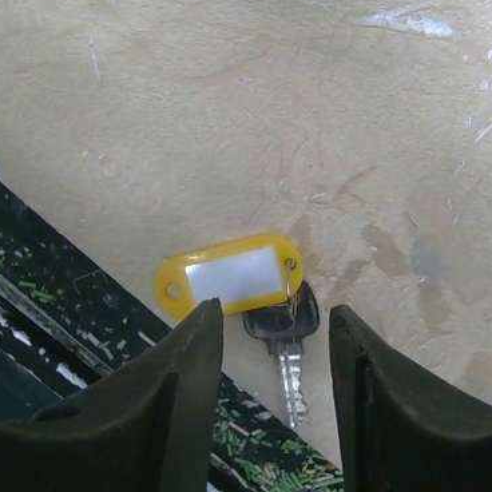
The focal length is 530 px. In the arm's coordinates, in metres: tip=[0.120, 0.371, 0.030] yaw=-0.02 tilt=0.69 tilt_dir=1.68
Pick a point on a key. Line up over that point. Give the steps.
Key: at (272, 324)
Spot straight below the gripper: (281, 302)
Offset right in the picture ≈ -0.003 m
Offset up in the picture ≈ -0.007 m
Picture right, in the arm's axes = (cos(yaw), sin(yaw)) = (cos(-0.02), sin(-0.02)) = (1.000, -0.020)
Picture up, in the arm's axes = (-sin(yaw), cos(yaw)) = (0.020, 1.000)
Move = offset right * picture right + offset up * picture up = -0.003 * (1.000, -0.020) + (-0.007) * (0.020, 1.000) = (-0.003, -0.007) m
New position = tip + move = (0.120, 0.371) + (-0.003, -0.007) = (0.117, 0.364) m
Distance to move = sqrt((-0.003)^2 + (-0.007)^2) = 0.008 m
Lined up to begin with (within 0.02 m)? 0.008 < 0.02, so yes
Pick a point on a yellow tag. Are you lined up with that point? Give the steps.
Yellow tag: at (253, 270)
Spot straight below the gripper: (281, 302)
Offset right in the picture ≈ -0.008 m
Offset up in the picture ≈ 0.011 m
Picture right, in the arm's axes = (cos(yaw), sin(yaw)) = (cos(-0.02), sin(-0.02)) = (1.000, -0.020)
Picture up, in the arm's axes = (-sin(yaw), cos(yaw)) = (0.020, 1.000)
Move = offset right * picture right + offset up * picture up = -0.008 * (1.000, -0.020) + 0.011 * (0.020, 1.000) = (-0.008, 0.011) m
New position = tip + move = (0.120, 0.371) + (-0.008, 0.011) = (0.112, 0.382) m
Distance to move = sqrt((-0.008)^2 + 0.011^2) = 0.014 m
Lined up (within 0.02 m)? 0.014 < 0.02, so yes
